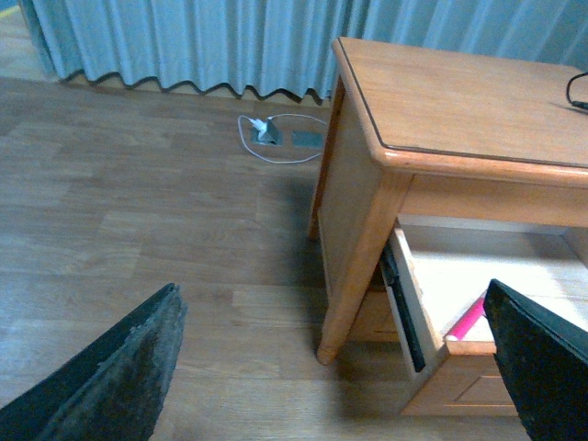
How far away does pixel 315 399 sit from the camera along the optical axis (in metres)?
0.69

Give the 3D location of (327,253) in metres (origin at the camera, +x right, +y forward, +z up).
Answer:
(0.069, 0.750, -0.055)

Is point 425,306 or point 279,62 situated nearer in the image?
point 425,306

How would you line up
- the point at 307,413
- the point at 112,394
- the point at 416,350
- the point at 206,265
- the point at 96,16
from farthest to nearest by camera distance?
the point at 96,16 > the point at 206,265 > the point at 307,413 > the point at 416,350 > the point at 112,394

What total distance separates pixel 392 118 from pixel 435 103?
9.9 centimetres

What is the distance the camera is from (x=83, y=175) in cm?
111.4

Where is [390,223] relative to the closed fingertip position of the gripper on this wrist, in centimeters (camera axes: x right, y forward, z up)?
(11.0, 35.7, 2.1)

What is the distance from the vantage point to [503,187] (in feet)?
1.40

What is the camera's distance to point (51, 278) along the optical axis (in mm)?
831

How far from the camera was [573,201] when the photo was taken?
17.41 inches

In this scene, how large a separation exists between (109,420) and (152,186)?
1.12m

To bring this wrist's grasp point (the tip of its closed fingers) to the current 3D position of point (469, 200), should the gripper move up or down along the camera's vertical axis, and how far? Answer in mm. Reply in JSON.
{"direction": "up", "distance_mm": 49}

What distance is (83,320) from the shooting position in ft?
2.51

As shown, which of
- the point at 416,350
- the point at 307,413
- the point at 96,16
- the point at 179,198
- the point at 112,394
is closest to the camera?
the point at 112,394

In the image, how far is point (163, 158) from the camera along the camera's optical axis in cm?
123.2

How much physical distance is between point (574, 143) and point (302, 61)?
1306mm

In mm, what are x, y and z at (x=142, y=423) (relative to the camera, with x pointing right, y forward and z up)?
(-35, 85, -46)

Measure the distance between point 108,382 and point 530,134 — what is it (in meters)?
0.53

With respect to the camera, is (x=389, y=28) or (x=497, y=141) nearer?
(x=497, y=141)

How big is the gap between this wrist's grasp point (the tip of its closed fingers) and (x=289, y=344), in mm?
716

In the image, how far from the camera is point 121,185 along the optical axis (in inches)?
43.42

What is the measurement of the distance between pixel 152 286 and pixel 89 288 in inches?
5.35

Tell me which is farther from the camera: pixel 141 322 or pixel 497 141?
pixel 497 141

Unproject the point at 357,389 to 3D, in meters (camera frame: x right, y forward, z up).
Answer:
(0.127, 0.719, -0.321)

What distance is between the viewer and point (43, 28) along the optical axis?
1.39m

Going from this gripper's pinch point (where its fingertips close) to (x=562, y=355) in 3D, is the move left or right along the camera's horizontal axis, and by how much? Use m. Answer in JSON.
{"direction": "right", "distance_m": 0.044}

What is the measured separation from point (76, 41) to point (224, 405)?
4.911ft
